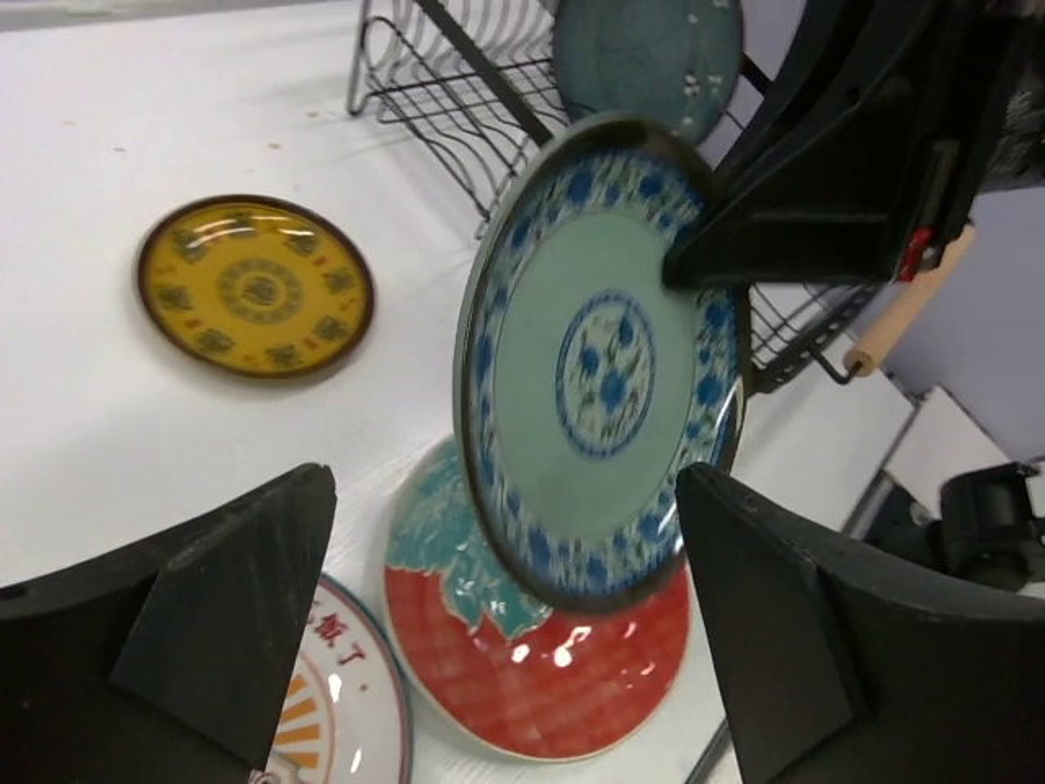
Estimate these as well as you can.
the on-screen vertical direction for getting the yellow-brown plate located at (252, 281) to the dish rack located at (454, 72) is up
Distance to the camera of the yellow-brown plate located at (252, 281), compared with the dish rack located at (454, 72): closer.
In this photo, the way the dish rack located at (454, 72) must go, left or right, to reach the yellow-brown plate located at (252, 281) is left.
